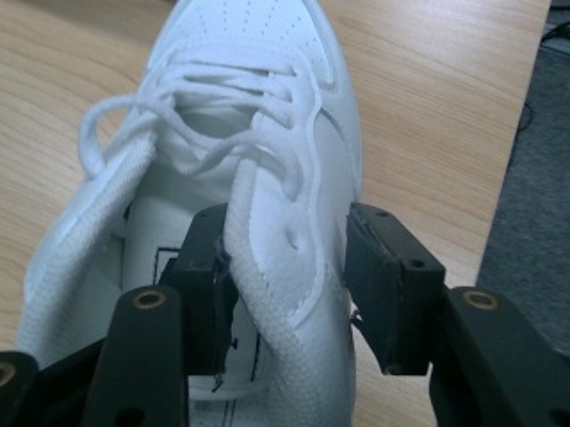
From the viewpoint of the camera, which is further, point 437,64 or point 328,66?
point 437,64

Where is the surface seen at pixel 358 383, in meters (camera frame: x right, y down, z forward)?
(0.032, 0.073, 0.169)

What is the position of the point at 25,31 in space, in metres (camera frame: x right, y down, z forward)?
(-0.165, -0.117, 0.234)

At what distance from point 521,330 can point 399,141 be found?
0.165 meters

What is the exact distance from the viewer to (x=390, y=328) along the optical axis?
0.254 ft

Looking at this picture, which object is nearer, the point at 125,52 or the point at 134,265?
the point at 134,265

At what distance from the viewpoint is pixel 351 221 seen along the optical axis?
0.315 ft

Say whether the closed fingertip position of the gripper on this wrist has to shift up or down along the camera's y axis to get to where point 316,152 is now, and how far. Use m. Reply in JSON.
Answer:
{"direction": "up", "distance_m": 0.023}

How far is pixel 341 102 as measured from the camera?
0.478 feet

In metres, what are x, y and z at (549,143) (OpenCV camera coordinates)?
(0.643, -0.172, 0.986)

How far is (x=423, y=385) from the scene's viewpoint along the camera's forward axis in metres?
0.171

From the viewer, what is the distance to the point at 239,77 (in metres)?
0.120

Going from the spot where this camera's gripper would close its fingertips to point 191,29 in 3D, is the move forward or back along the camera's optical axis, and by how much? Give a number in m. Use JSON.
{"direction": "forward", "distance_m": 0.038}

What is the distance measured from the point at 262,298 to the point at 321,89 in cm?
8.5

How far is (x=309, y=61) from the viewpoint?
14.3cm

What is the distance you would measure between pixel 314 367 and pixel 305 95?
0.082 m

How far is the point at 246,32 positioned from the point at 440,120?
12.8cm

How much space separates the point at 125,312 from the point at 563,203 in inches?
43.02

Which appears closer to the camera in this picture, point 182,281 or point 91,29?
point 182,281

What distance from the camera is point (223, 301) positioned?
0.254ft

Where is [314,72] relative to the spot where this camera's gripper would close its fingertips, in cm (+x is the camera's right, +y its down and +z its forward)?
(1.0, -5.7, 2.6)

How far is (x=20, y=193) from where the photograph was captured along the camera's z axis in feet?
0.633

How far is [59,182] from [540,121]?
112.9cm

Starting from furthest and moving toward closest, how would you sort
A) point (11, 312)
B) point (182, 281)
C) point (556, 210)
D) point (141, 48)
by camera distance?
1. point (556, 210)
2. point (141, 48)
3. point (11, 312)
4. point (182, 281)

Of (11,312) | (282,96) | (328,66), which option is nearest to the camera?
(282,96)

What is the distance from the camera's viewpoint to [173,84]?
11.6 cm

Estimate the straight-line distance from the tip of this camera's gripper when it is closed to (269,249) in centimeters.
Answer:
3.1
